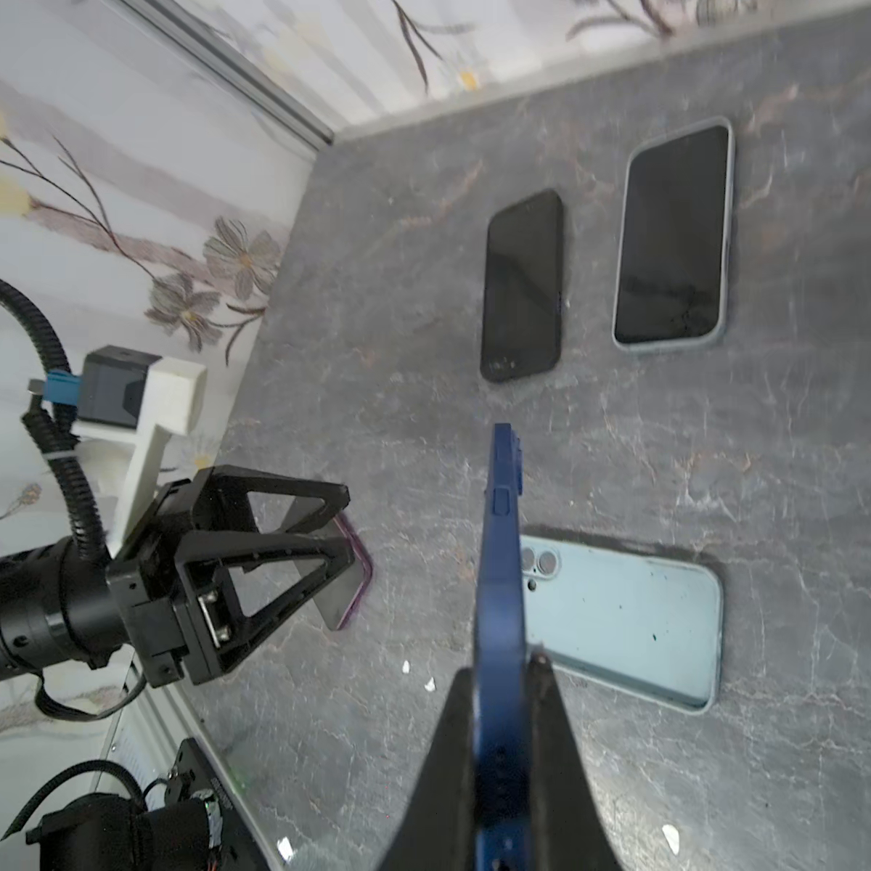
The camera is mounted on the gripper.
Prompt: Edge to edge, how wide is the phone located at column 674, row 234?
Response: Roughly 3.0 in.

Prompt: Quick one: depth of the phone located at column 674, row 234?
Response: Roughly 13.2 in.

Prompt: What's the span of the phone located at column 674, row 234 along its longest direction?
Response: Roughly 6.0 in.

